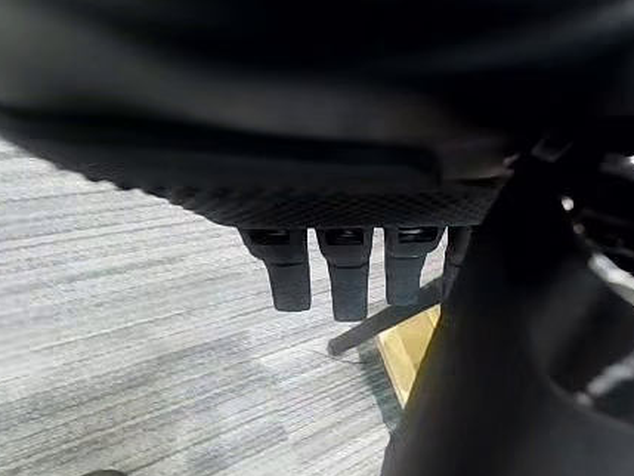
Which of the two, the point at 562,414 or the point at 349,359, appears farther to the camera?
the point at 349,359

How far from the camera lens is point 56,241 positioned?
0.557 m

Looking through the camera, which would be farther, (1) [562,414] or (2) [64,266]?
(2) [64,266]

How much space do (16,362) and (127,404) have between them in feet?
0.384

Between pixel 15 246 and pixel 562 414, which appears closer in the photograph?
pixel 562 414

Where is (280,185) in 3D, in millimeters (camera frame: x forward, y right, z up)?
(75, -6, 8)

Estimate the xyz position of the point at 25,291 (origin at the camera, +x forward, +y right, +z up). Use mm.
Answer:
(534, -312, -61)

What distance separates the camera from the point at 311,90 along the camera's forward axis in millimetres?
55

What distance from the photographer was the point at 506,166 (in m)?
0.061

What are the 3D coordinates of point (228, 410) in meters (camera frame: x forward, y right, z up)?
(0.564, -0.109, -0.216)

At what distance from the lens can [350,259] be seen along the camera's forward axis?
14.5 cm

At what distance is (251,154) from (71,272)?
0.559 meters

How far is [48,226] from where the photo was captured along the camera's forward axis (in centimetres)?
55.9

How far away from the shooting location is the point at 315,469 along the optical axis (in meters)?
0.582

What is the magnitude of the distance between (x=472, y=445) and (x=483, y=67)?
4.5cm

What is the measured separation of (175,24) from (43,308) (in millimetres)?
568

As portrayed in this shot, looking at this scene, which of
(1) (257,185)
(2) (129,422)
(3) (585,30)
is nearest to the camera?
(3) (585,30)

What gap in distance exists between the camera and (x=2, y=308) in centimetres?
52.4

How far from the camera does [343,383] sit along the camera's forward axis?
2.054ft

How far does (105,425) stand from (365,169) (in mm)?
558

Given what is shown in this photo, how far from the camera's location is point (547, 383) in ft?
0.147

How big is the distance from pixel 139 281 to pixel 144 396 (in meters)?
0.136

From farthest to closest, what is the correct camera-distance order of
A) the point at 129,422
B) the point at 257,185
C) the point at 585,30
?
the point at 129,422
the point at 257,185
the point at 585,30
